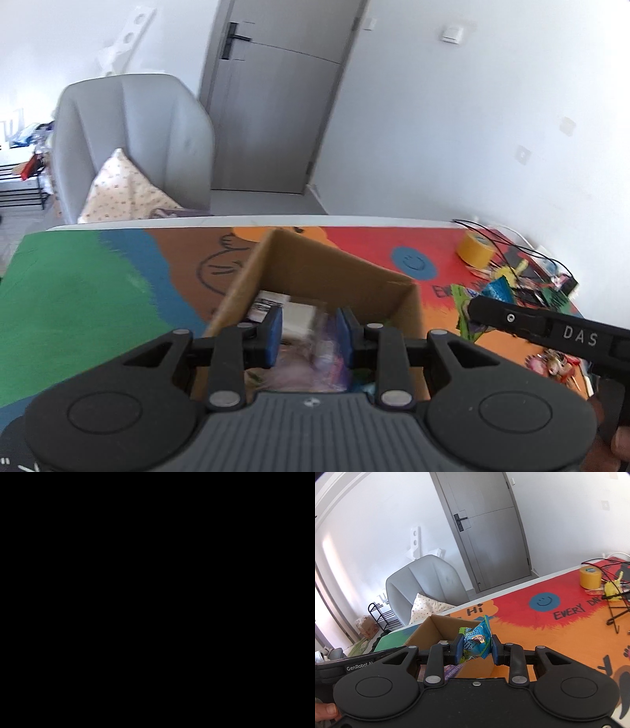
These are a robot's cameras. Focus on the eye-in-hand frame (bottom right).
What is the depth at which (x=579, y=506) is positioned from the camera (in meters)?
0.59

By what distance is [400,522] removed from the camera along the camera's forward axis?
1486 millimetres

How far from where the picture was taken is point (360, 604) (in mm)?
1973

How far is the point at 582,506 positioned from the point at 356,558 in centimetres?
266.3

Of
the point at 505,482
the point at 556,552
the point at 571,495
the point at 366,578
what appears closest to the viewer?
the point at 571,495

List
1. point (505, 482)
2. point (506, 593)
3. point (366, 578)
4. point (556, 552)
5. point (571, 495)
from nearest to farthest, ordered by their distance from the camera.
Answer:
point (506, 593), point (571, 495), point (556, 552), point (505, 482), point (366, 578)

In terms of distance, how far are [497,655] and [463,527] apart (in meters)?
1.82

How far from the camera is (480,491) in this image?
142.1 cm

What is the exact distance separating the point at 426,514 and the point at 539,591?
1.67m

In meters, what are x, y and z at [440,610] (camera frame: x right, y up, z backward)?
(-0.226, -0.052, -0.898)

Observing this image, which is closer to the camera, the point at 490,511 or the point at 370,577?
the point at 490,511

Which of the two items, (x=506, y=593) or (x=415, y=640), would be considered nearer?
(x=415, y=640)

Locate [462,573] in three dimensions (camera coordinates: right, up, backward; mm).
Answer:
(-188, 381, -1933)

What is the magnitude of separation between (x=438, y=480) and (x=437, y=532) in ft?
2.33

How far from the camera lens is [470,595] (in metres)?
2.11

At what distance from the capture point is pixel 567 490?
0.61 meters

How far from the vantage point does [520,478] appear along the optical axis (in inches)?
42.37

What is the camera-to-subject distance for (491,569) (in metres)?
1.96

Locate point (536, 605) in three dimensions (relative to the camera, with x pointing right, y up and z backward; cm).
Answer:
(17.4, -1.1, -39.8)

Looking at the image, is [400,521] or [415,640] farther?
[400,521]

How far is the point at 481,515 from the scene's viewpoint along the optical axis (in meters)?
1.58

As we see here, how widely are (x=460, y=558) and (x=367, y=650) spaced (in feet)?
6.73

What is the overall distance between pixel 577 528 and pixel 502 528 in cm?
110.8
